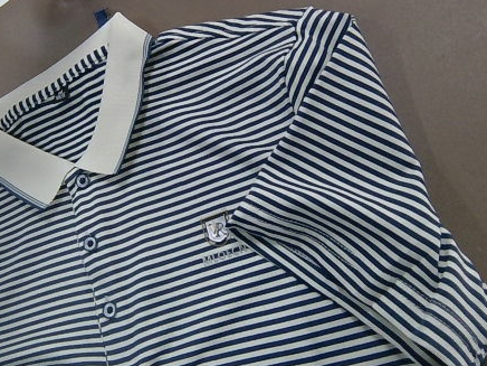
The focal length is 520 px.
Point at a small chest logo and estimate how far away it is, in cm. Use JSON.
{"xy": [216, 231], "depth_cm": 34.9}
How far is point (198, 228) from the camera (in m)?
0.354
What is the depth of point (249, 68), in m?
0.356
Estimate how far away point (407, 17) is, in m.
0.326
